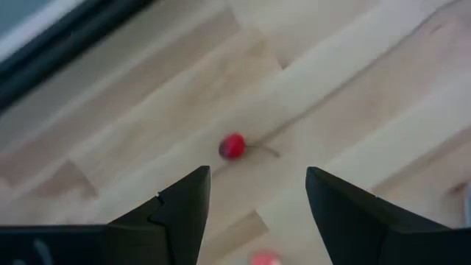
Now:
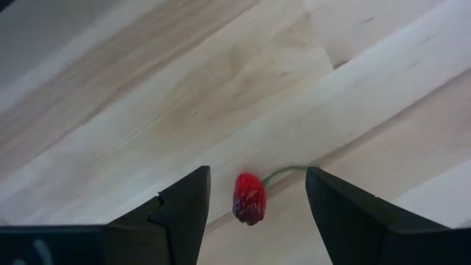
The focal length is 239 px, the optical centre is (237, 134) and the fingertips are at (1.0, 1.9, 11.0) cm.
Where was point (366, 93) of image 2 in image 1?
[305, 83]
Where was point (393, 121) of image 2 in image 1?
[327, 98]
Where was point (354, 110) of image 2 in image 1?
[298, 94]
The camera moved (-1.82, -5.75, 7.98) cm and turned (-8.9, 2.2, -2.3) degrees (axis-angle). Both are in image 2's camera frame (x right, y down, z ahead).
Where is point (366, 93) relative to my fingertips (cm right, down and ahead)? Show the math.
In image 1: (305, 83)
Lens distortion: small
Without the rotation = (305, 83) rotated by (8.9, -2.2, 2.3) degrees = (301, 46)
Parallax in x = 301 − 366 = -65 px
Pixels from centre = 301 − 237 = 64 px
Depth = (focal length × move right − pixels from centre × move ahead) ÷ parallax = (239 × (-1.82) − 64 × 7.98) ÷ (-65) = (-434.98 − 510.72) ÷ (-65) = -945.7 ÷ (-65) = 14.5 cm
Right of the camera ≈ 7.9 cm
Down from the camera ≈ -2.6 cm
Offset = (right, down, depth) − fingertips = (7.9, -2.6, 14.5) − (1.0, 1.9, 11.0) = (6.9, -4.5, 3.5) cm
Would closing now pinch that exact spot? no
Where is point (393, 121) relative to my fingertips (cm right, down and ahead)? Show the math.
In image 1: (327, 98)
Lens distortion: small
Without the rotation = (327, 98) rotated by (8.9, -2.2, 2.3) degrees = (322, 63)
Parallax in x = 322 − 393 = -71 px
Pixels from centre = 322 − 237 = 85 px
Depth = (focal length × move right − pixels from centre × move ahead) ÷ parallax = (239 × (-1.82) − 85 × 7.98) ÷ (-71) = (-434.98 − 678.3) ÷ (-71) = -1113.28 ÷ (-71) = 15.7 cm
Right of the camera = (x − centre x) × depth ÷ focal length = (393 − 237) × 15.7 ÷ 239 = 10.2 cm
Down from the camera = (y − centre y) × depth ÷ focal length = (121 − 134) × 15.7 ÷ 239 = -0.9 cm
Offset = (right, down, depth) − fingertips = (10.2, -0.9, 15.7) − (1.0, 1.9, 11.0) = (9.2, -2.8, 4.7) cm
Would closing now pinch that exact spot? no
